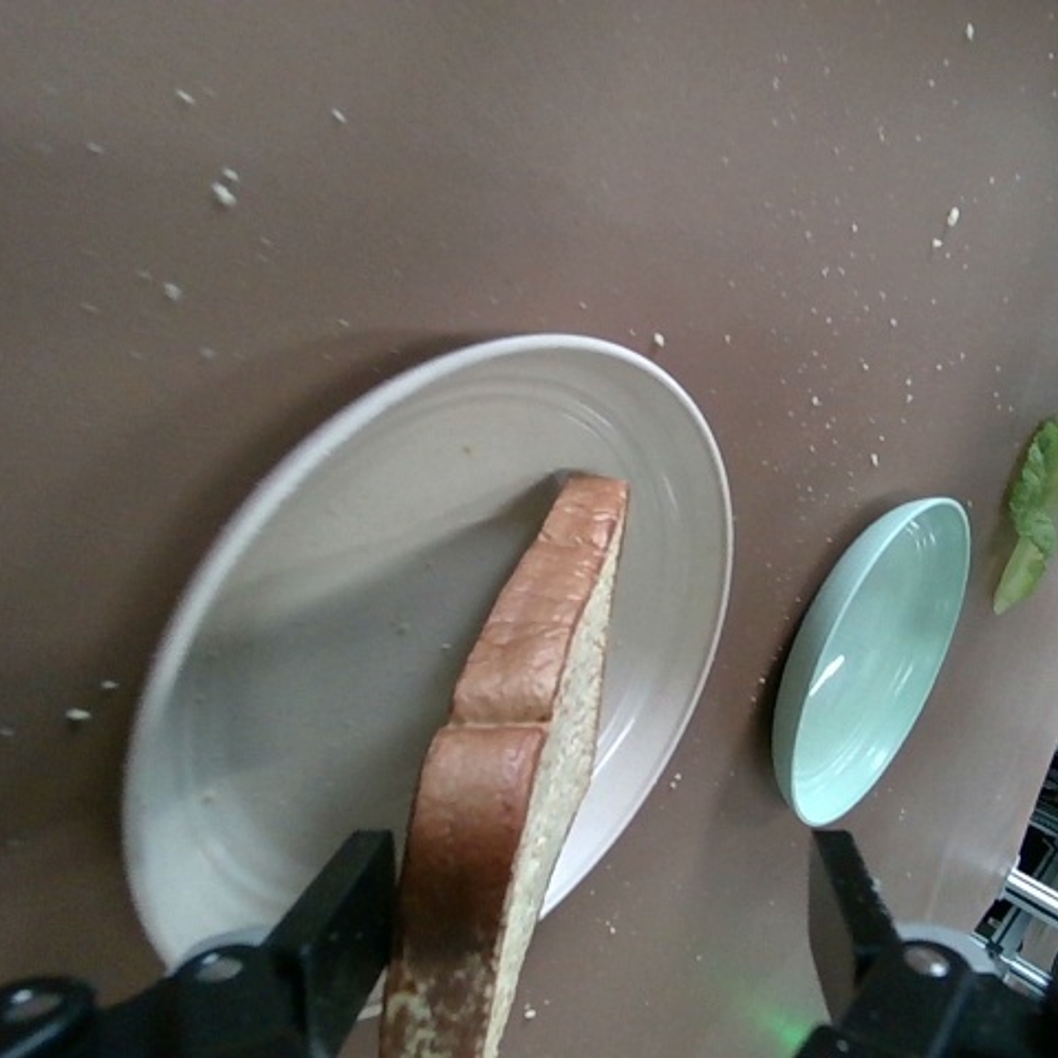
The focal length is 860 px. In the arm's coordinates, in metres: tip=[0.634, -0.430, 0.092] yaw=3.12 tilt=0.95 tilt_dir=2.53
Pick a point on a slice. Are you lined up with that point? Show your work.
Slice: pixel (505, 776)
Spot straight below the gripper: (343, 666)
Error right in the picture ≈ -0.012 m (measured in the arm's xy plane; from this camera angle, the point appears right of the landing spot)
Error up in the picture ≈ 0.026 m (measured in the arm's xy plane; from this camera angle, the point appears below the landing spot)
Picture right, in the arm's axes = (cos(yaw), sin(yaw)) = (cos(3.12), sin(3.12)) = (-1.000, 0.022)
Picture up, in the arm's axes = (-sin(yaw), cos(yaw)) = (-0.022, -1.000)
Move = error right * picture right + error up * picture up = -0.012 * (-1.000, 0.022) + 0.026 * (-0.022, -1.000) = (0.011, -0.026) m
Target = tip + move = (0.634, -0.430) + (0.011, -0.026) = (0.645, -0.456) m
Length of the move = sqrt(0.011^2 + (-0.026)^2) = 0.028 m
Lined up (within 0.02 m)? 0.028 >= 0.02, so no
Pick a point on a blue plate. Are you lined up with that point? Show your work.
Blue plate: pixel (878, 627)
Spot straight below the gripper: (343, 666)
Error right in the picture ≈ 0.322 m
Error up in the picture ≈ -0.181 m (measured in the arm's xy plane; from this camera angle, the point appears above the landing spot)
Picture right, in the arm's axes = (cos(yaw), sin(yaw)) = (cos(3.12), sin(3.12)) = (-1.000, 0.022)
Picture up, in the arm's axes = (-sin(yaw), cos(yaw)) = (-0.022, -1.000)
Move = error right * picture right + error up * picture up = 0.322 * (-1.000, 0.022) + (-0.181) * (-0.022, -1.000) = (-0.318, 0.188) m
Target = tip + move = (0.634, -0.430) + (-0.318, 0.188) = (0.316, -0.242) m
Length of the move = sqrt((-0.318)^2 + 0.188^2) = 0.369 m
Lined up (within 0.02 m)? 0.369 >= 0.02, so no
